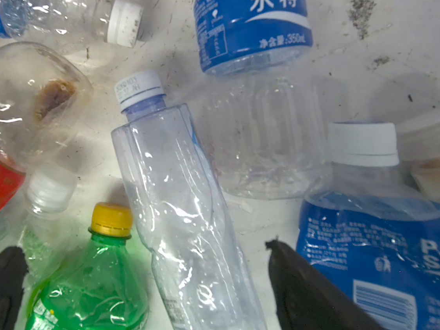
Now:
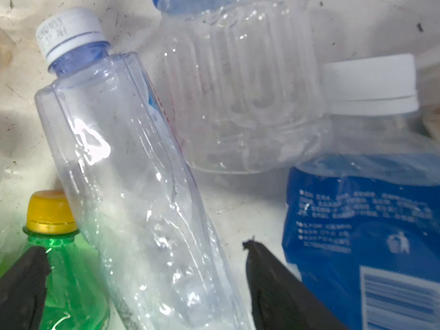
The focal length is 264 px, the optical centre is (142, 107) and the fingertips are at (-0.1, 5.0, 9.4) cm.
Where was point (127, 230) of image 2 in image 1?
[174, 239]
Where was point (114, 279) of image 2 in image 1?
[163, 274]
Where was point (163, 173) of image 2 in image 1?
[200, 197]
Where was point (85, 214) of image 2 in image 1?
[145, 221]
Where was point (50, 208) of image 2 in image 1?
[112, 215]
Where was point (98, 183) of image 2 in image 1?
[156, 199]
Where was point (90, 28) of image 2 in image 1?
[155, 85]
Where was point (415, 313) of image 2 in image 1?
[393, 316]
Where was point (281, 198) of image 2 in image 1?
[294, 224]
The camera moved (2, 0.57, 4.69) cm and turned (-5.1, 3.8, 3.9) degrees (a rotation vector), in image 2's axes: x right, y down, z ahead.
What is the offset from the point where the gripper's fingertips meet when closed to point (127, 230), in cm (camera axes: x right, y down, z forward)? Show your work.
In image 1: (174, 239)
Lens distortion: small
Corrected for the turn = (174, 239) rotated by (5.1, -3.8, -3.9) degrees = (163, 208)
Shift in x = 163 - 127 = 36 px
Pixels from centre = 163 - 142 = 21 px
Depth = (focal length · move right - pixels from centre · move ahead) / shift = (264 · 2 - 21 · 4.69) / 36 = (528 - 98.49) / 36 = 429.51 / 36 = 11.9 cm
Right of the camera ≈ -0.7 cm
Down from the camera ≈ 5.2 cm
Offset = (right, down, depth) - fingertips = (-0.7, 5.2, 11.9) - (-0.1, 5.0, 9.4) = (-0.6, 0.2, 2.5) cm
Between the fingers? no
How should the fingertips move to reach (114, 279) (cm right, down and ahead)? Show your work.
In image 1: (163, 274)
Lens distortion: small
Corrected for the turn = (163, 274) rotated by (5.1, -3.8, -3.9) degrees = (155, 241)
Shift in x = 155 - 114 = 41 px
Pixels from centre = 155 - 142 = 13 px
Depth = (focal length · move right - pixels from centre · move ahead) / shift = (264 · 2 - 13 · 4.69) / 41 = (528 - 60.97) / 41 = 467.03 / 41 = 11.4 cm
Right of the camera ≈ -1.2 cm
Down from the camera ≈ 7.0 cm
Offset = (right, down, depth) - fingertips = (-1.2, 7.0, 11.4) - (-0.1, 5.0, 9.4) = (-1.1, 2.0, 2.0) cm
Between the fingers? no
